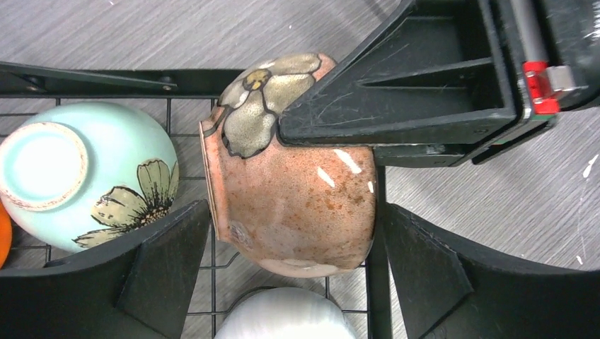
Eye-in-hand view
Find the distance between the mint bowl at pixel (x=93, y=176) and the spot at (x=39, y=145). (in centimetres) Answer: approx 3.4cm
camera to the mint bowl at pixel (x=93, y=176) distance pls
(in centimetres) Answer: 18.5cm from the camera.
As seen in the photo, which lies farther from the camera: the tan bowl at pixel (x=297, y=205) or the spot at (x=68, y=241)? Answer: The spot at (x=68, y=241), I'd say.
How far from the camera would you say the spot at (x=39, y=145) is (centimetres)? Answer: Estimated at 18.0cm.
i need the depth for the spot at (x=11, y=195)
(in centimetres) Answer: It's about 17.4cm away.
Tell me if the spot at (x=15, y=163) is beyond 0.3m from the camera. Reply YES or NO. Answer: NO
